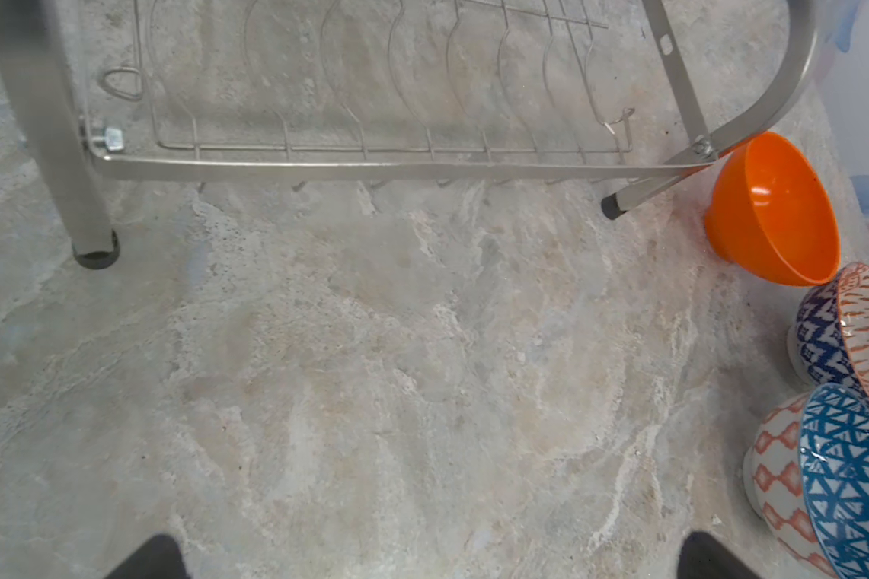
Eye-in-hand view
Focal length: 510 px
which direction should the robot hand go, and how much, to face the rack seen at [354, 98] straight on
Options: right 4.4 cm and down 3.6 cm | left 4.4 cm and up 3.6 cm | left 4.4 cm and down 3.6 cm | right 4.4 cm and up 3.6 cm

left 4.4 cm and up 3.6 cm

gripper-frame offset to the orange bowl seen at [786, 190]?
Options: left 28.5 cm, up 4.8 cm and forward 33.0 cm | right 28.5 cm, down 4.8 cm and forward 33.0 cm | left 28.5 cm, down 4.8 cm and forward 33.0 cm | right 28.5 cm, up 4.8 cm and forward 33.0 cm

right 28.5 cm, down 4.8 cm and forward 33.0 cm

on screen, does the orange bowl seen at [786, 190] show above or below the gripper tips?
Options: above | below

above

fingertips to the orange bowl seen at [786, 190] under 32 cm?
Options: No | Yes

No

